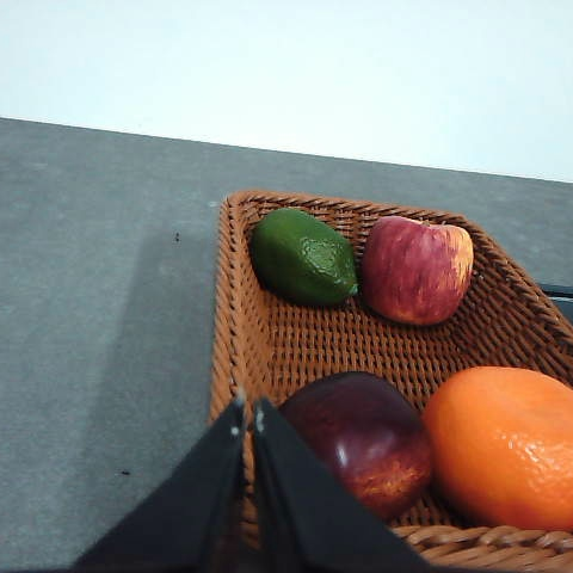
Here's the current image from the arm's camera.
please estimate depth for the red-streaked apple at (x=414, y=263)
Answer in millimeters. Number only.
338

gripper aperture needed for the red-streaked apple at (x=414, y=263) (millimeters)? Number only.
69

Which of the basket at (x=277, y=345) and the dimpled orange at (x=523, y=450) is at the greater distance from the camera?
basket

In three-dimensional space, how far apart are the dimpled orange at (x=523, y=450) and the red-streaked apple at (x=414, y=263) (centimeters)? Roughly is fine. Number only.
15

